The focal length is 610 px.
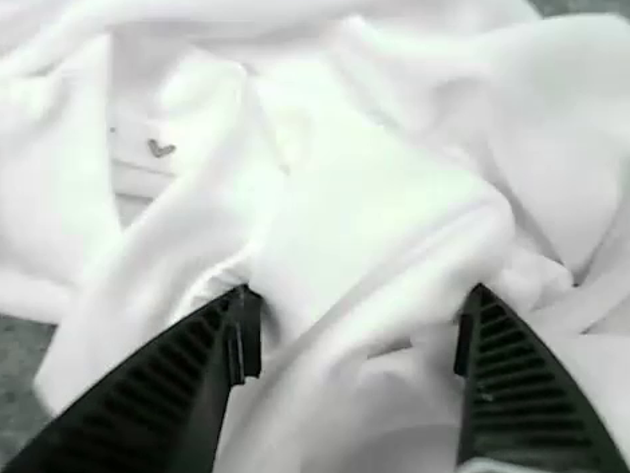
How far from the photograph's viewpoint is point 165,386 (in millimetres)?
98

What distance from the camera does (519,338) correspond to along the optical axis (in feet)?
0.36

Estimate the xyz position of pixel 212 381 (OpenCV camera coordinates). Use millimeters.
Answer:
(-18, 25, 106)

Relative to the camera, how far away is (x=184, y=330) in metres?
0.11

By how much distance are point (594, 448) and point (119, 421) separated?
0.07 m

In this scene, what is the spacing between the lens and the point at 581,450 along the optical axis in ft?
0.29

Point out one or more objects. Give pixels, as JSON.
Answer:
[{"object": "crumpled white shirt", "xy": [311, 93]}]

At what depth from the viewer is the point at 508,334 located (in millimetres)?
114

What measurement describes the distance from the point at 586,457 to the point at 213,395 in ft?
0.19

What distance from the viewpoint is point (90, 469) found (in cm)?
8.3

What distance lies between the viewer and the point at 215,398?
0.11 meters

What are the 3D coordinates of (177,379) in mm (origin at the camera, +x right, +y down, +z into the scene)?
(-23, 24, 101)

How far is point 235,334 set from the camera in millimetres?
116

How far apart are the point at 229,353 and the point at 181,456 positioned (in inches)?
1.13
